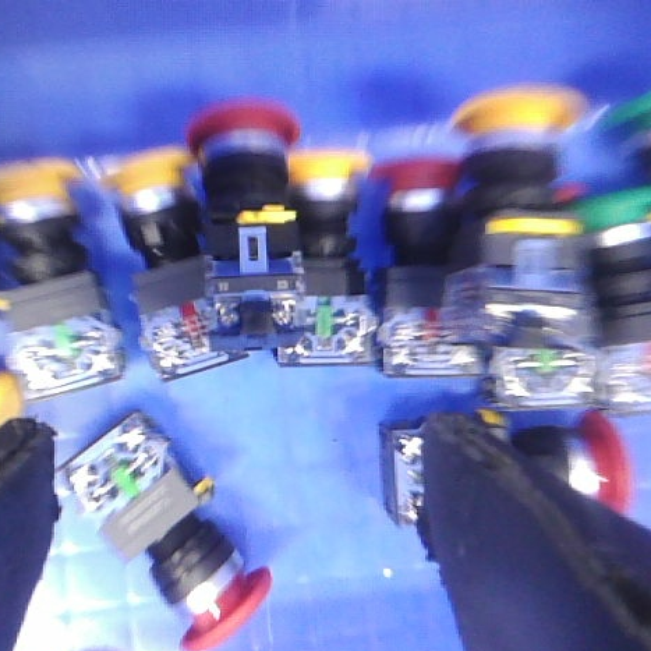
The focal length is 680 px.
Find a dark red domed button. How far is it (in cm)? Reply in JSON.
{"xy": [236, 115], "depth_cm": 20.7}
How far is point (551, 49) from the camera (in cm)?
25.6
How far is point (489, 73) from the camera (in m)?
0.26
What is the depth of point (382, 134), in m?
0.25
